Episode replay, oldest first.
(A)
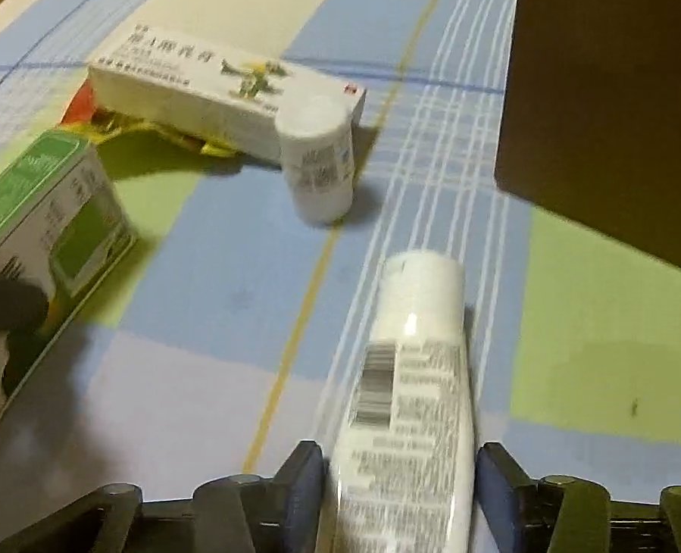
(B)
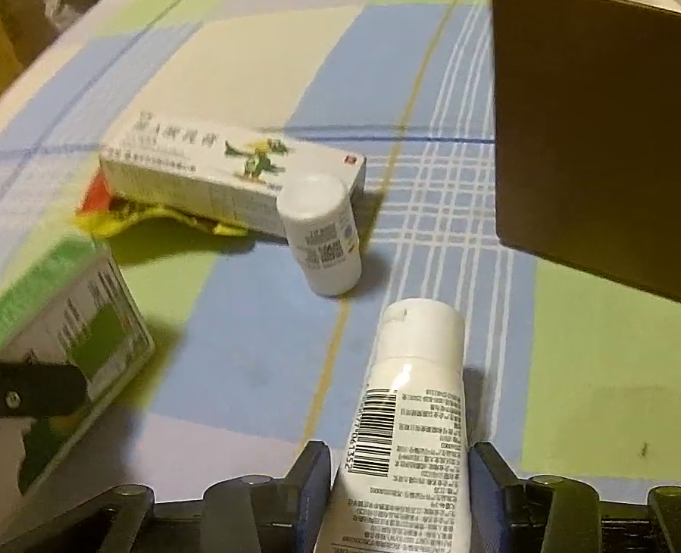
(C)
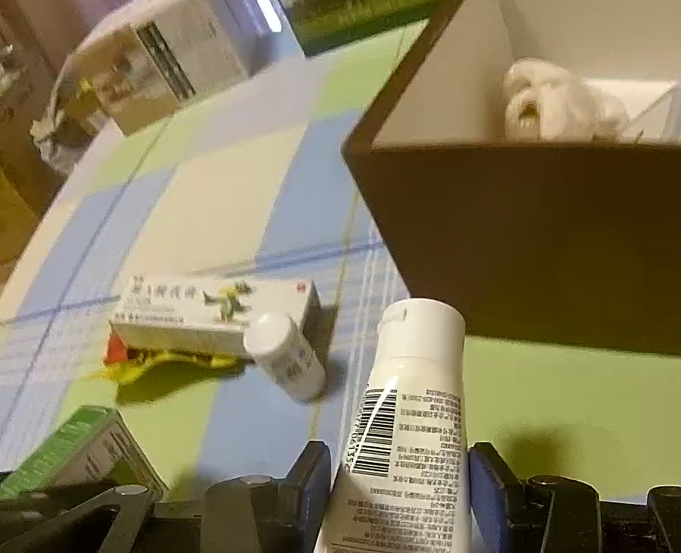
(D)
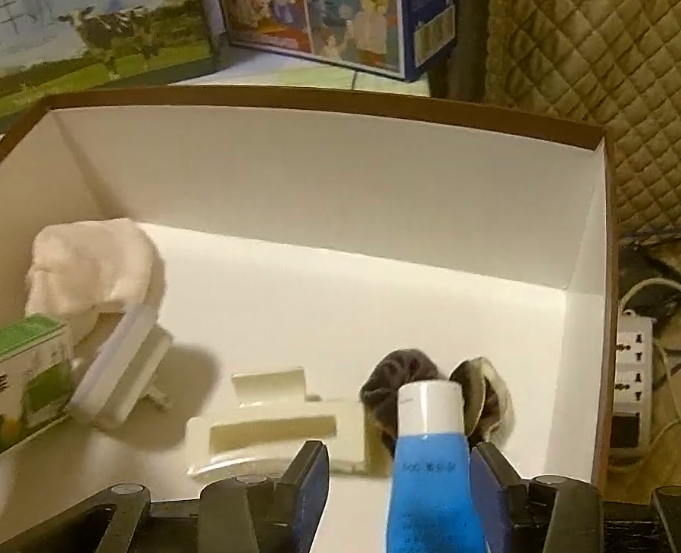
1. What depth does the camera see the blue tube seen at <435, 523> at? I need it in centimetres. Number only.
21.4
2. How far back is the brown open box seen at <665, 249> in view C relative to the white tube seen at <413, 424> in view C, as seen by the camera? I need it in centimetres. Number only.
4.3
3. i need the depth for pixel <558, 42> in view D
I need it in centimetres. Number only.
51.7
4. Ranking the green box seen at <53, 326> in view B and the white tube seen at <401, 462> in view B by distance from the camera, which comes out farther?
green box
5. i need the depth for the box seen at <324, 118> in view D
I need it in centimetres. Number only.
28.1
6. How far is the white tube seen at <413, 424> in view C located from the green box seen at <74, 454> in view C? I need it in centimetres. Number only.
16.5
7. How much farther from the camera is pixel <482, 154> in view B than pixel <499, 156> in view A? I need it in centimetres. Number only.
6.2
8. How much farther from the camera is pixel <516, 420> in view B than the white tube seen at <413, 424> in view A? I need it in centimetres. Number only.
4.8
